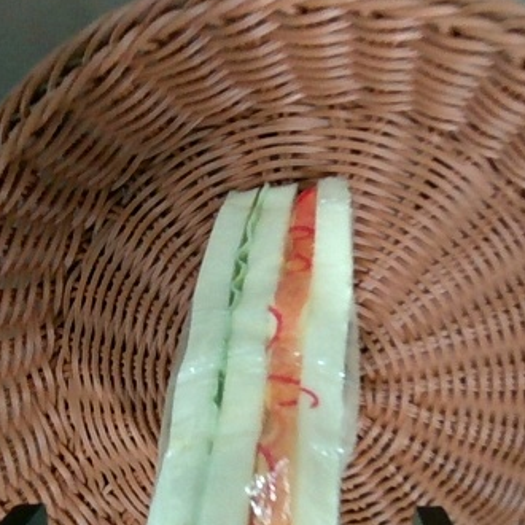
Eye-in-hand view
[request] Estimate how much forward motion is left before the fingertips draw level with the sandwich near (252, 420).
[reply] Approximately 7 mm.
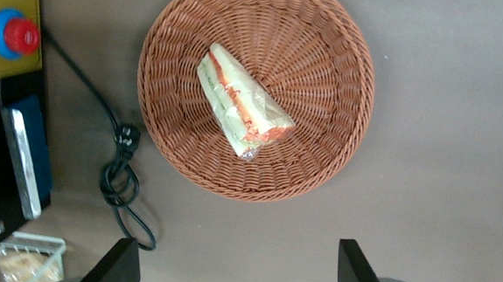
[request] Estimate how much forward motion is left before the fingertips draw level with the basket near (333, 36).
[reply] Approximately 270 mm.
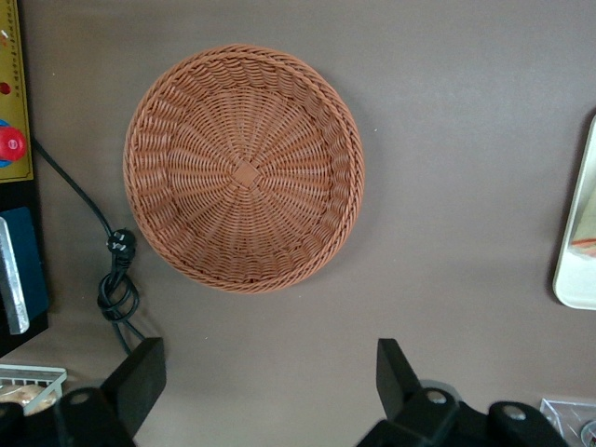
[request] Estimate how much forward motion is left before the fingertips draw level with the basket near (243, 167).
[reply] Approximately 318 mm.
